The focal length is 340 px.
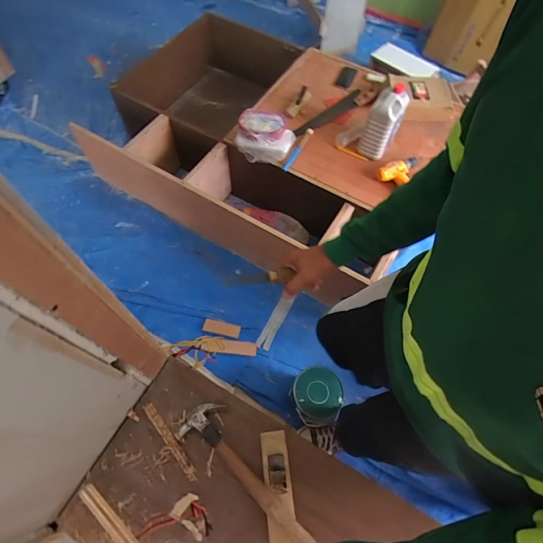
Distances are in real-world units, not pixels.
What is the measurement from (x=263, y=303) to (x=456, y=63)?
1869 millimetres

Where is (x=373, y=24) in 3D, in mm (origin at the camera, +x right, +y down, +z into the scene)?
(644, -1556, 2228)

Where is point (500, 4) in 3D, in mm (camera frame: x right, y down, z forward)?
(1183, -1376, 1842)

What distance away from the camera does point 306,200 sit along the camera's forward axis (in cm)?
149.2

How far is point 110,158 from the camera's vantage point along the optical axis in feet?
4.981

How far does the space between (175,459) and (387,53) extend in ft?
7.219

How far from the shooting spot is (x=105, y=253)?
1.543 metres

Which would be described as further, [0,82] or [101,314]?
[0,82]

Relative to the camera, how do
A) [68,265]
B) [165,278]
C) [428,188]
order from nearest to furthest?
[68,265], [428,188], [165,278]

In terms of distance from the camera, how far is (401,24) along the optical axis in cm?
228.6

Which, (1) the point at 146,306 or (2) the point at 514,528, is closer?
(2) the point at 514,528

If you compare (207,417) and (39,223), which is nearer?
(39,223)

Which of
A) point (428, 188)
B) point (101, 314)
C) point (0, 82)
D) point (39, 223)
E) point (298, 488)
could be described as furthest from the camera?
point (0, 82)

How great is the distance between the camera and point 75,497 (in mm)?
607

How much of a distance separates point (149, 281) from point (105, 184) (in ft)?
2.070

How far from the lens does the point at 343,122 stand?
1524 millimetres

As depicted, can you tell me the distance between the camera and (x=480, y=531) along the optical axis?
0.332m

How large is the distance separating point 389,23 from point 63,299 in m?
2.664

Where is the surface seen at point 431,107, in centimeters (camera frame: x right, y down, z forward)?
(67.5, -69.2, 149.4)

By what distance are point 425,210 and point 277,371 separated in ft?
3.367

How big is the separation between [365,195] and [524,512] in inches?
45.86

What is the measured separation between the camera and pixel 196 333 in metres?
1.439

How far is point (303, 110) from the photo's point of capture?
5.168 ft
